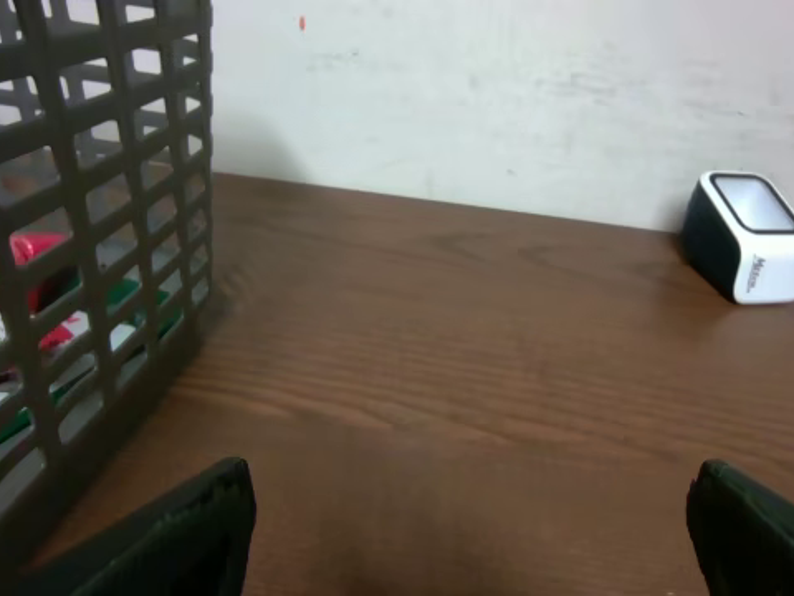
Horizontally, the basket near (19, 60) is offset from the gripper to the left.
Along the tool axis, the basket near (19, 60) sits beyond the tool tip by 11 centimeters.
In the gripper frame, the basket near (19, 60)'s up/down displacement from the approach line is 7 centimeters up.
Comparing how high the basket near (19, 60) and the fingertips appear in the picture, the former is higher.
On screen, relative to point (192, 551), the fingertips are higher.
